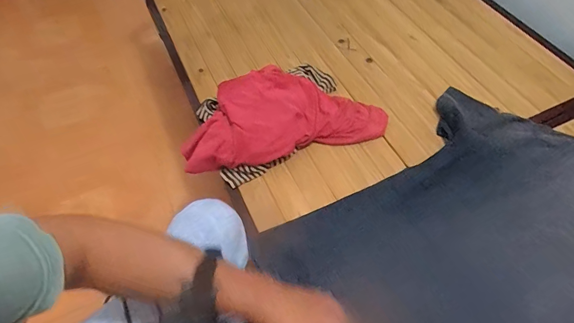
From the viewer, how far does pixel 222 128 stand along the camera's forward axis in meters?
0.674

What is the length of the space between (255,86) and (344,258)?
369mm

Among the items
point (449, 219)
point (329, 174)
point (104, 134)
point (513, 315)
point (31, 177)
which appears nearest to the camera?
point (513, 315)

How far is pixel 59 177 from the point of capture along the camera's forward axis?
1.519 metres

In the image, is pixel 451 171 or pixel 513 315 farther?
pixel 451 171

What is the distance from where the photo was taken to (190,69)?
1067 millimetres

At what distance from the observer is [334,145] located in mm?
720

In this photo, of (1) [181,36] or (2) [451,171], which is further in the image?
(1) [181,36]

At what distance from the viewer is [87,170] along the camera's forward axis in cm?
147.4

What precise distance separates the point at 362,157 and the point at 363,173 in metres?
0.038

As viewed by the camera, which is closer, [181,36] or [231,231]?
[231,231]

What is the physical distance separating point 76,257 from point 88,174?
1.261 m

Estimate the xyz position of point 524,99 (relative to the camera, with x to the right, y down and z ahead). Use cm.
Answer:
(75.6, -19.8, 117.6)

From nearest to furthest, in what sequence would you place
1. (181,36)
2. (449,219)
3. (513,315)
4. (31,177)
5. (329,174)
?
(513,315) < (449,219) < (329,174) < (181,36) < (31,177)

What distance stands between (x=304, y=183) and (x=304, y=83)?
0.739 feet

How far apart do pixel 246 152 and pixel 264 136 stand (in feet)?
0.144

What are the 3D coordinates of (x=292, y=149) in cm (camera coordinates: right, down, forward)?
(1.1, -2.2, 69.4)

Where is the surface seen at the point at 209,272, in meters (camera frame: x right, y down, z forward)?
(-0.083, 0.119, 0.397)

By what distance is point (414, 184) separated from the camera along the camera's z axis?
0.641 meters

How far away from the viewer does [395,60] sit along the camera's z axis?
0.872 meters

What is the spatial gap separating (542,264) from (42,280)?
24.99 inches

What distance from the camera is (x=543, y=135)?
694 mm

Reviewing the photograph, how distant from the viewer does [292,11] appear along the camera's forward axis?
1023 mm
